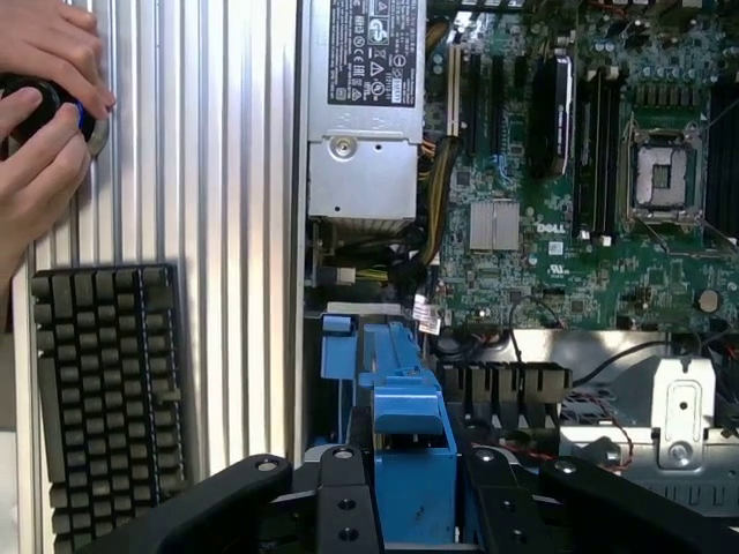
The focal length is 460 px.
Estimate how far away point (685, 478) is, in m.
0.35
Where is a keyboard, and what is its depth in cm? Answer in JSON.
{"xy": [104, 392], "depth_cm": 40.7}
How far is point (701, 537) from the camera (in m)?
0.08
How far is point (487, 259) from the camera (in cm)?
41.6
